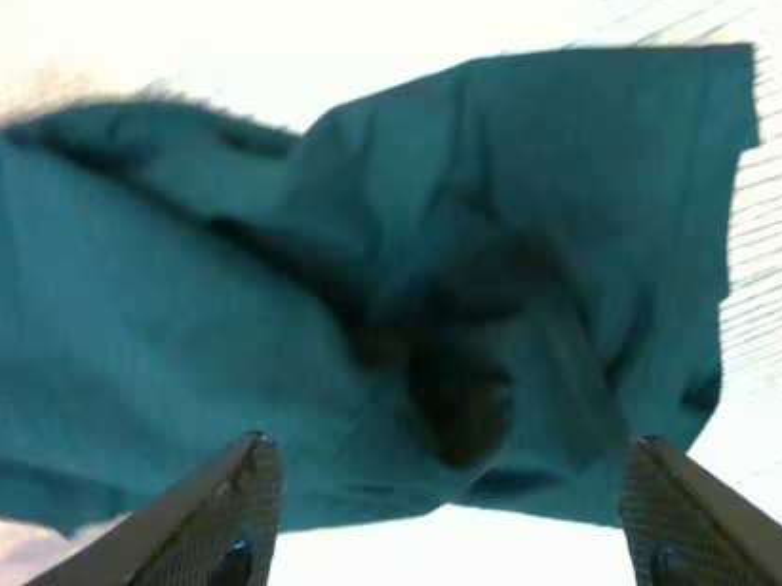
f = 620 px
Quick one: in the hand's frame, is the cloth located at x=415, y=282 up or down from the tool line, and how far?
0.063 metres down
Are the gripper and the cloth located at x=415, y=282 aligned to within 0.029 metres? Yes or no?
No
